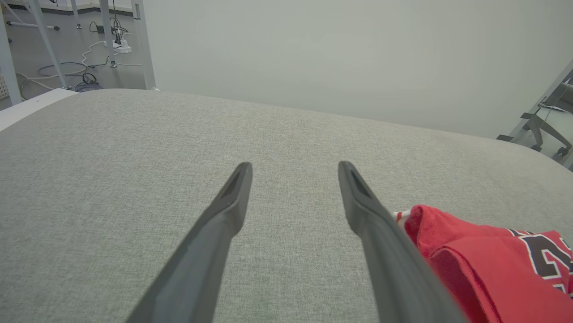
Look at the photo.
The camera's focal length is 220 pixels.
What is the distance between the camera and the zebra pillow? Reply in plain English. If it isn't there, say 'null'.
null

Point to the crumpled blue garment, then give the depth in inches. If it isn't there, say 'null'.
null

